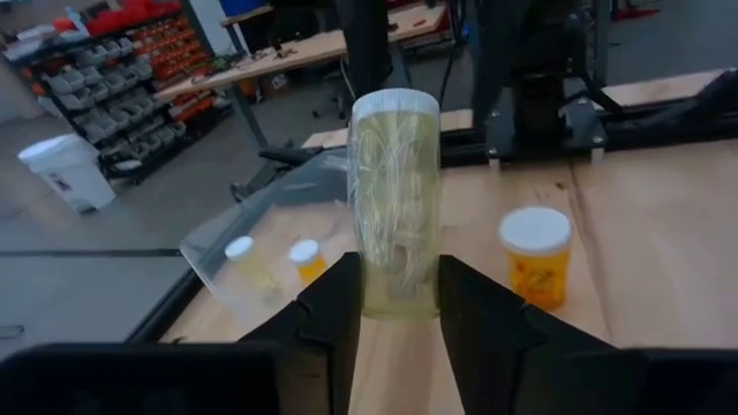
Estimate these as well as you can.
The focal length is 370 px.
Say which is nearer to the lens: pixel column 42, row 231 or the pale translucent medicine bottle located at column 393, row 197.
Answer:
the pale translucent medicine bottle located at column 393, row 197
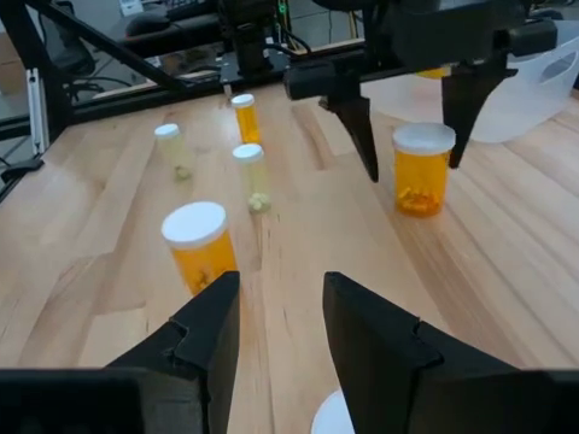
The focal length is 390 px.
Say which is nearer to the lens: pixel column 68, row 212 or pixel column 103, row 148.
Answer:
pixel column 68, row 212
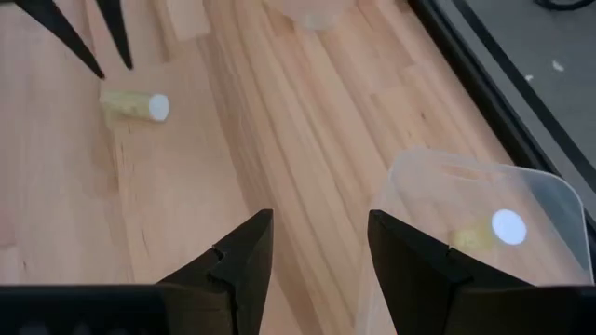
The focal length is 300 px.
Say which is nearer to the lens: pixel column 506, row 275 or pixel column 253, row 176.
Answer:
pixel column 506, row 275
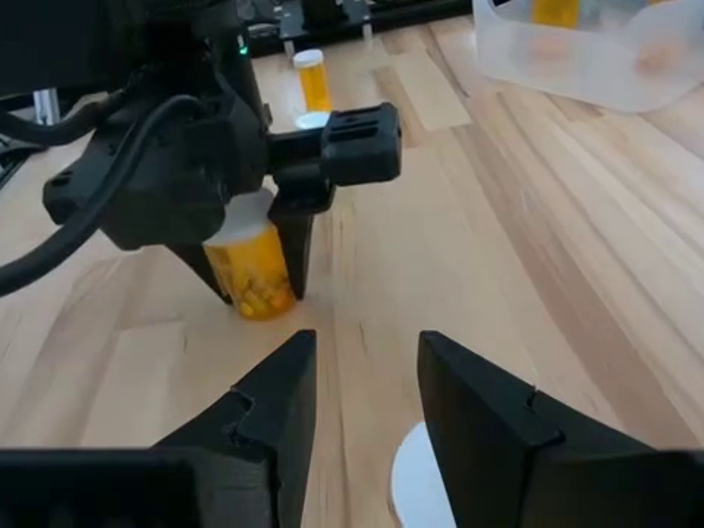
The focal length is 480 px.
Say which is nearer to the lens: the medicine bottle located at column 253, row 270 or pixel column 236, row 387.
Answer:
pixel column 236, row 387
